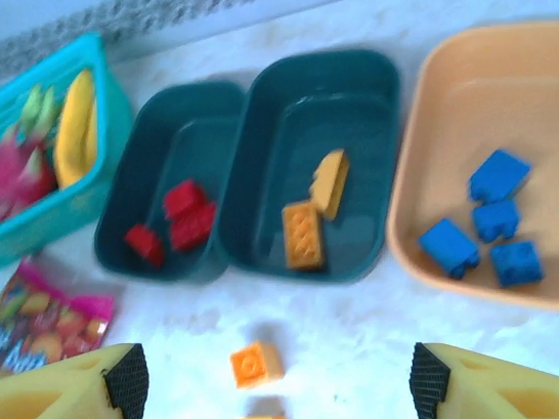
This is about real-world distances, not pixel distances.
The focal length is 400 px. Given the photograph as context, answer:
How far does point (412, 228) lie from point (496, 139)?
11.8 centimetres

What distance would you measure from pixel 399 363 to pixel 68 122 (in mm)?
516

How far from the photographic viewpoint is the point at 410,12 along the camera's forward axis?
48.6 centimetres

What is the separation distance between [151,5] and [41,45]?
0.773 feet

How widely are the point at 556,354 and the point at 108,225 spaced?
452 mm

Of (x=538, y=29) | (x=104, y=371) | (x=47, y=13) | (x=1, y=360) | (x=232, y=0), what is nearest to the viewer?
(x=104, y=371)

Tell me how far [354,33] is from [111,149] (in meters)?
0.333

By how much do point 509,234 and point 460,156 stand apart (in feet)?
0.305

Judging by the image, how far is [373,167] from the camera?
0.425 m

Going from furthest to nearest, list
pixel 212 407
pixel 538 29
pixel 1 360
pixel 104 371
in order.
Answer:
1. pixel 1 360
2. pixel 212 407
3. pixel 538 29
4. pixel 104 371

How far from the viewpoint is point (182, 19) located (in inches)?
23.49

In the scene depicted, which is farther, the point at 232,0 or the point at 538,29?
the point at 232,0

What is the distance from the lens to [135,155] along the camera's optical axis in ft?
1.635

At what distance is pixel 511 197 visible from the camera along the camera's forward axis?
0.350 meters

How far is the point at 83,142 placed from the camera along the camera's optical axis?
1.842 feet

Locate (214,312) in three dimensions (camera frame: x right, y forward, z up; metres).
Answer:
(-0.071, 0.436, -0.112)

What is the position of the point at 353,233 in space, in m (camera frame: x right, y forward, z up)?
(0.074, 0.405, -0.024)

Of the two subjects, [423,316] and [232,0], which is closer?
[423,316]

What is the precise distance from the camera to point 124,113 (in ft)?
1.888

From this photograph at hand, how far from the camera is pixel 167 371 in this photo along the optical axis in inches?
16.99

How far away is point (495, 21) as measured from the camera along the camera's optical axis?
17.20 inches

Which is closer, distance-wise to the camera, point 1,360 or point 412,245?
point 412,245

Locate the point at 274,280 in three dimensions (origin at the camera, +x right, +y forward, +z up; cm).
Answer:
(-0.5, 42.2, -7.4)
